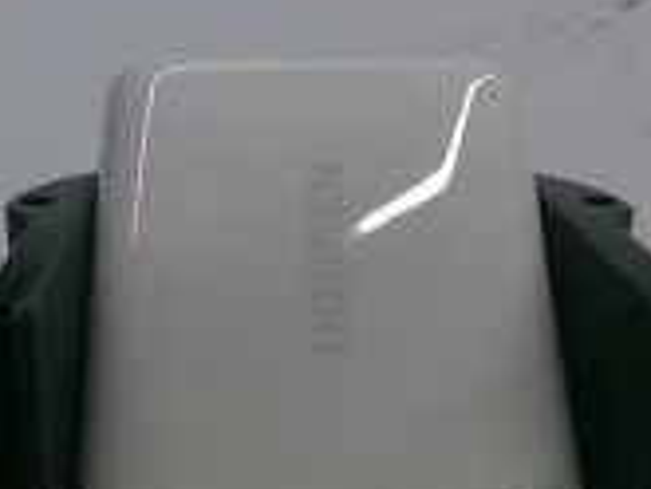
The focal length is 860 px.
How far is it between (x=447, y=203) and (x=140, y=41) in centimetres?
12.1

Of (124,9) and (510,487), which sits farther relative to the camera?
(124,9)

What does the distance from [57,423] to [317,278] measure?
0.031 meters

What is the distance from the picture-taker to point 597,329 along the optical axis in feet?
0.288

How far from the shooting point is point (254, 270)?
0.303 ft

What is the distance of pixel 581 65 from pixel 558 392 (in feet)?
0.456

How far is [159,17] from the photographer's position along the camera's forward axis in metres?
0.200

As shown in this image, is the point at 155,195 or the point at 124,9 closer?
the point at 155,195

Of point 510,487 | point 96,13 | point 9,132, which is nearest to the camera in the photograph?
point 510,487

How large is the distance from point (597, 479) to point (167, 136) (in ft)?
0.192

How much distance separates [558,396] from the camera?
0.297 ft

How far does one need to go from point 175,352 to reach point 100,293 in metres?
0.011

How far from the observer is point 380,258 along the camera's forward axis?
94 millimetres

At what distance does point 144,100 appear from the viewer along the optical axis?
0.101 metres

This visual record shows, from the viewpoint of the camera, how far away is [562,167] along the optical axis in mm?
193

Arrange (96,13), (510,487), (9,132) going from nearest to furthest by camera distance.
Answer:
(510,487) < (9,132) < (96,13)

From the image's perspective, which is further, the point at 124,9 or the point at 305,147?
the point at 124,9

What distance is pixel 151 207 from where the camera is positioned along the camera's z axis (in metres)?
0.095

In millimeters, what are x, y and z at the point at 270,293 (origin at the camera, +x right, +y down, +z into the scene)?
(-6, 5, 91)

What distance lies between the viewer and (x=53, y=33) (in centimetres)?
19.3

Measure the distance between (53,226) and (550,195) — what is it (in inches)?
2.20

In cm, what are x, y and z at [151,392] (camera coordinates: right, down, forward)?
(-1.8, 1.5, 8.6)

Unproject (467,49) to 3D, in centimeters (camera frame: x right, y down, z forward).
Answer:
(3.3, -4.7, 20.9)
